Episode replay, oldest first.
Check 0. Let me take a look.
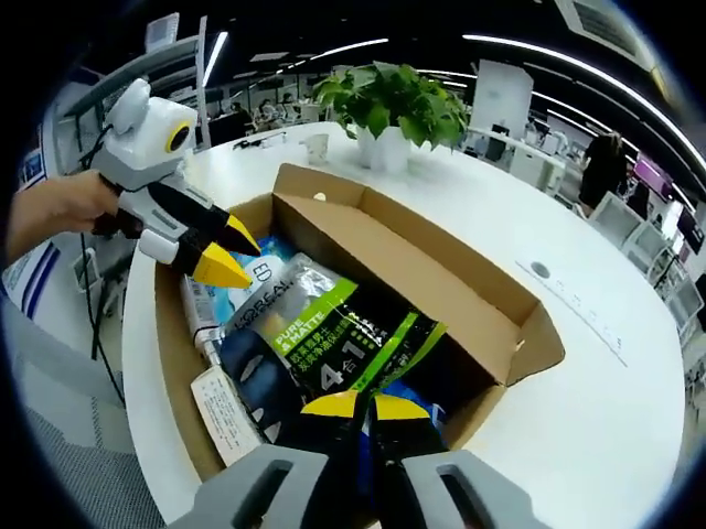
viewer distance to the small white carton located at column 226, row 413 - 105 millimetres
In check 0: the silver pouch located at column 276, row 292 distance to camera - 186 millimetres
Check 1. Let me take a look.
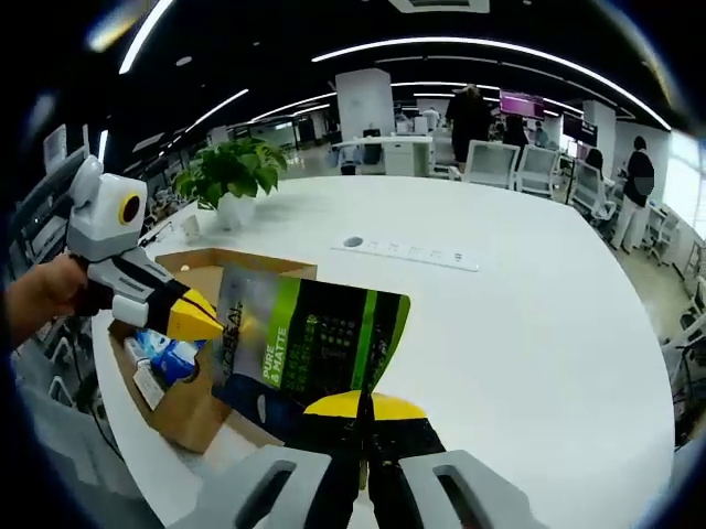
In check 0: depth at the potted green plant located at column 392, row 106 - 391 millimetres
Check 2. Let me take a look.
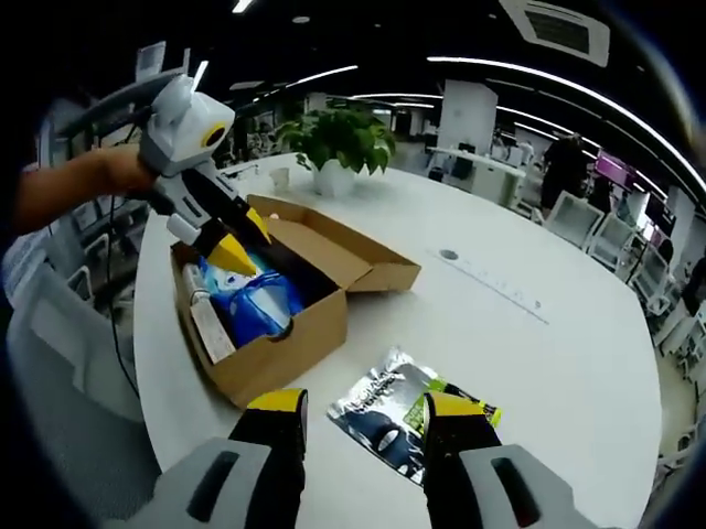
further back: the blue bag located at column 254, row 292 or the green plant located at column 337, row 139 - the green plant
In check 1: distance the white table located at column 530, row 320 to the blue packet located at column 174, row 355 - 473 millimetres
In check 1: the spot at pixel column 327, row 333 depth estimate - 133 millimetres
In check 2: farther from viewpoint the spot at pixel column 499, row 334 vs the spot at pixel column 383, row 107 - the spot at pixel column 383, row 107
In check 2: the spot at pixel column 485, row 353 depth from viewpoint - 278 millimetres
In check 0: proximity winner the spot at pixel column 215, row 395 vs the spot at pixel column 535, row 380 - the spot at pixel column 215, row 395
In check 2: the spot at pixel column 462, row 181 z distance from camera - 4089 millimetres
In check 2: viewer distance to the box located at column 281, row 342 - 198 millimetres
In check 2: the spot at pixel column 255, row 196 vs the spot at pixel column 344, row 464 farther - the spot at pixel column 255, row 196
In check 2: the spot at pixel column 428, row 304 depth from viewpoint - 350 millimetres
